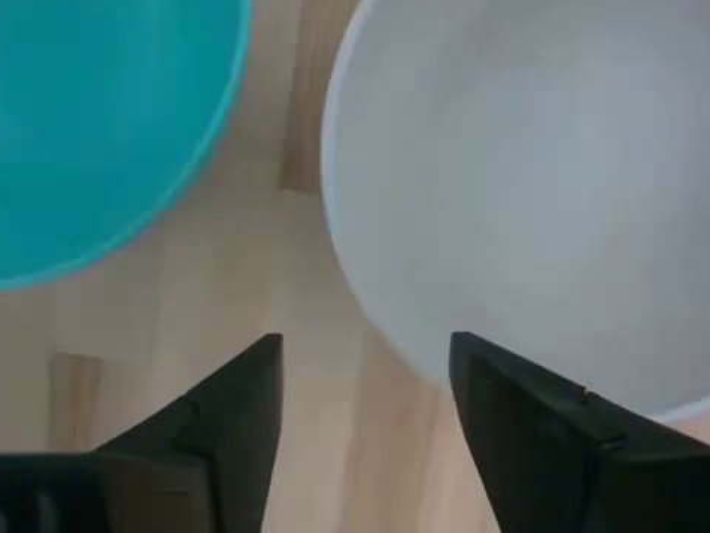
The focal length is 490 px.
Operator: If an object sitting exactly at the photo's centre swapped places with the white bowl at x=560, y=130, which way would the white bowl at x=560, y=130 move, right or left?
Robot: left
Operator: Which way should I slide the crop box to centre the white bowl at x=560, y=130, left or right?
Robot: right
